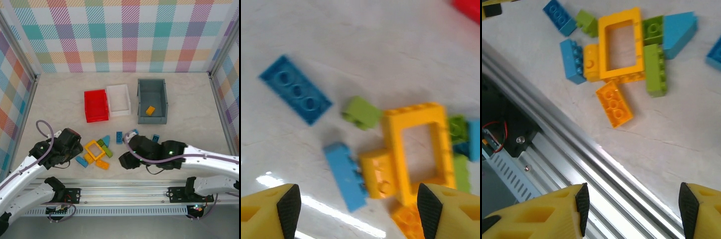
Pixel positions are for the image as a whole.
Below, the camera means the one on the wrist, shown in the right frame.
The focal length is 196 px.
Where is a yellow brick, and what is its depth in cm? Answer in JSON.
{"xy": [591, 62], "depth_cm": 28.1}
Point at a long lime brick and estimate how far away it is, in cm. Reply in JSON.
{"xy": [655, 69], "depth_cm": 25.0}
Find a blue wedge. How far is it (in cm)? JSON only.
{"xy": [677, 32], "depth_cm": 24.8}
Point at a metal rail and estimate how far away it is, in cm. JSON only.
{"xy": [574, 149], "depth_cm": 30.8}
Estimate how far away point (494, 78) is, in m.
0.389
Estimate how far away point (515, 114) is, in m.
0.342
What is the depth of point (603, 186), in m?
0.283
